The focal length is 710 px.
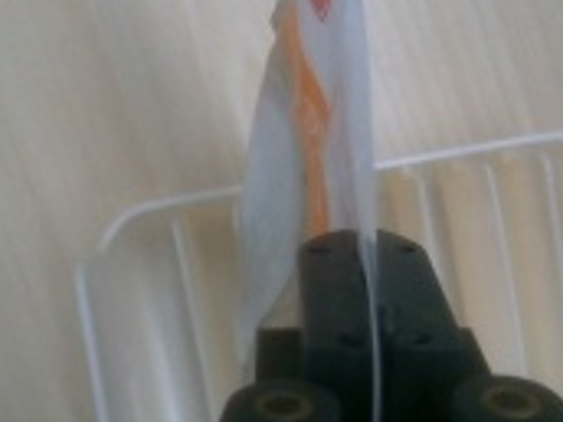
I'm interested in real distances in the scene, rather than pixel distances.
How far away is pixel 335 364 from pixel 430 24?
297mm

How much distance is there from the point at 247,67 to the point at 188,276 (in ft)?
0.341

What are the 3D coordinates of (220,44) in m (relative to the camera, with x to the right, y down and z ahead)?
(-0.029, -0.080, 0.344)

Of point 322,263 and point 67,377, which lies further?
point 67,377

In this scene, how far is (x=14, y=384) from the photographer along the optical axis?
1.102 ft

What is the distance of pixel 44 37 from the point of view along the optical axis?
0.340 m

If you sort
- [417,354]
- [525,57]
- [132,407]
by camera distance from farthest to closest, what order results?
[525,57] > [132,407] > [417,354]

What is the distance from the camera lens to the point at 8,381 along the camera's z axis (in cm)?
33.6

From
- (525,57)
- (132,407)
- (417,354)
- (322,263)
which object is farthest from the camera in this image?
(525,57)

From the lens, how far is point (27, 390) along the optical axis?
0.336 m

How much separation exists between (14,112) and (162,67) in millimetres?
73

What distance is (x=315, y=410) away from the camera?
7.1cm

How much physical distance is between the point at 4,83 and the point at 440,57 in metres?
0.208

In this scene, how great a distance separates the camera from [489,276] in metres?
0.336

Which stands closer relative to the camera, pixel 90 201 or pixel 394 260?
pixel 394 260

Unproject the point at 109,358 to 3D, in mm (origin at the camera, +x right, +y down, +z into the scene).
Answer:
(-71, 61, 291)

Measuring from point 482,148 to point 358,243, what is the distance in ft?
0.657

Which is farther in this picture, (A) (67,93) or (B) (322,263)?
(A) (67,93)

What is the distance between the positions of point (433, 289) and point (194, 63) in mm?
269

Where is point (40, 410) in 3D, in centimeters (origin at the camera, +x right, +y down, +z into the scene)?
(-11.5, 9.5, 33.7)

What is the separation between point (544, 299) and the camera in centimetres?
33.2

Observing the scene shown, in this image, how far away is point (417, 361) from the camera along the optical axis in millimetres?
80

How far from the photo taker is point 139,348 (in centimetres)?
33.1
